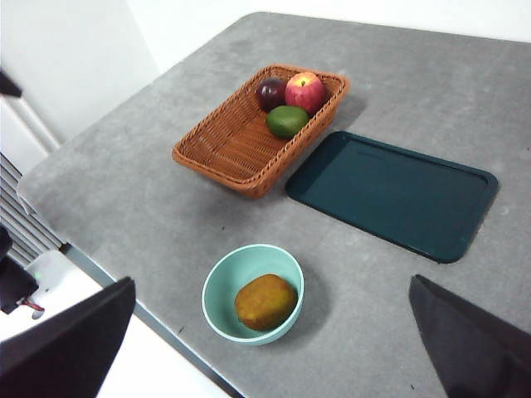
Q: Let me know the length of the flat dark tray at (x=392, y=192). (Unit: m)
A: 0.268 m
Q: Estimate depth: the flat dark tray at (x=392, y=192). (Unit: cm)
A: 53.7 cm
